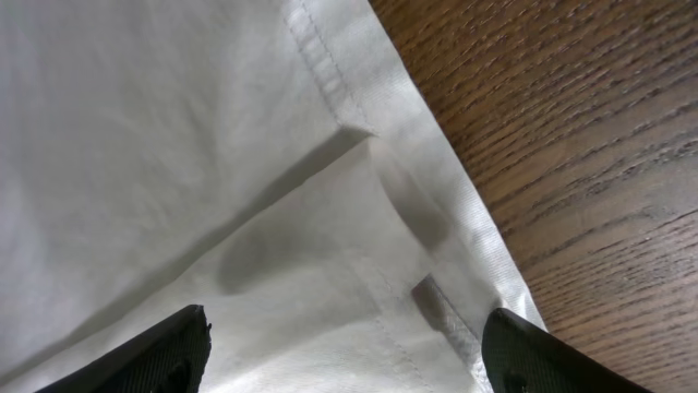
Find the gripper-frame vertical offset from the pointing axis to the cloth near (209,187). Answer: up by 2.7 centimeters
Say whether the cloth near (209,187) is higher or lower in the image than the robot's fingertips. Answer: higher
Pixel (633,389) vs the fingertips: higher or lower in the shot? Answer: lower
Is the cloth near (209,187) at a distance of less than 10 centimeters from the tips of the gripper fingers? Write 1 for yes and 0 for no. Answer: 1
